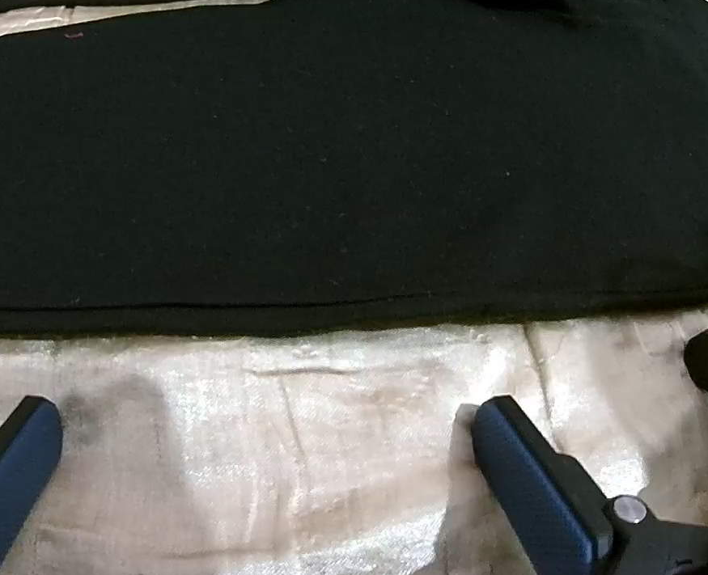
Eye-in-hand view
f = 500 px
measured depth of point (229, 209): 130 millimeters
the cream satin sheet seen at (239, 477) depth (from camera): 97 millimeters
